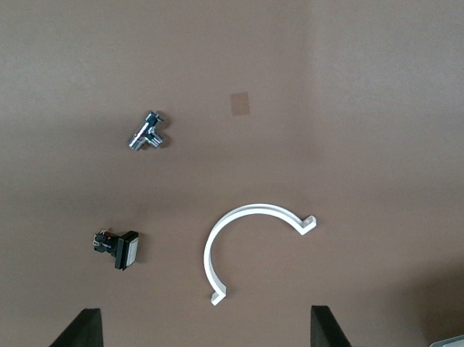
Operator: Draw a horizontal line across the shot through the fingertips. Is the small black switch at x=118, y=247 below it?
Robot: No.
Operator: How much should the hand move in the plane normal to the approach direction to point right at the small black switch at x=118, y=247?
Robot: Left by 15.2 cm and down by 6.5 cm.
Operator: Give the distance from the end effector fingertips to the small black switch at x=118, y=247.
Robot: 38.0 cm.
